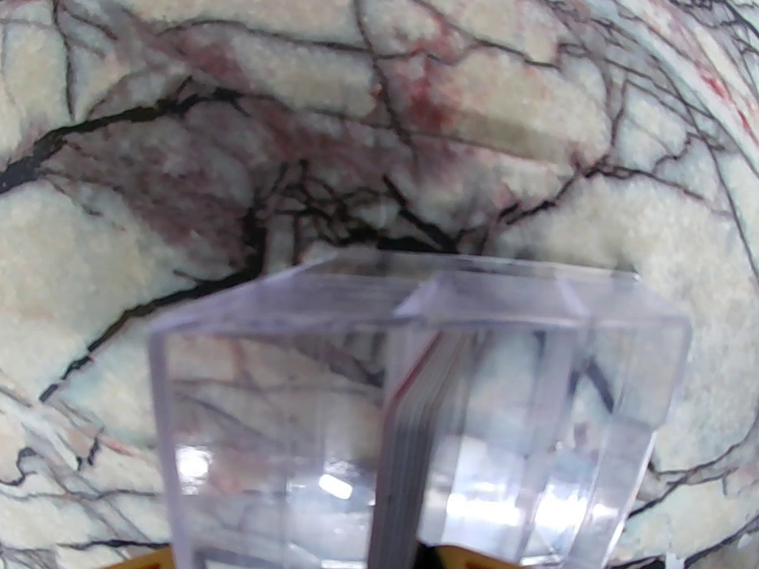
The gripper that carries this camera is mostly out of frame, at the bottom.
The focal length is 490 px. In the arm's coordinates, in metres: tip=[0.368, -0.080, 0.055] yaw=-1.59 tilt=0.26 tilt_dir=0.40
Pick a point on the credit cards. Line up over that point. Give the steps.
Credit cards: pixel (399, 466)
Where the gripper would land: (304, 452)
Gap right in the picture ~ 0.017 m
Gap up in the picture ~ 0.033 m, after correcting for the viewing angle (in raw pixels, the point is below the landing spot)
Picture right, in the arm's axes = (cos(yaw), sin(yaw)) = (cos(-1.59), sin(-1.59)) = (-0.019, -1.000)
Picture up, in the arm's axes = (-sin(yaw), cos(yaw)) = (1.000, -0.019)
Move = gap right * picture right + gap up * picture up = 0.017 * (-0.019, -1.000) + 0.033 * (1.000, -0.019) = (0.033, -0.018) m
New position = tip + move = (0.368, -0.080) + (0.033, -0.018) = (0.401, -0.098) m
Length of the move = sqrt(0.033**2 + (-0.018)**2) = 0.038 m
Already lined up (within 0.02 m)? 0.038 >= 0.02, so no
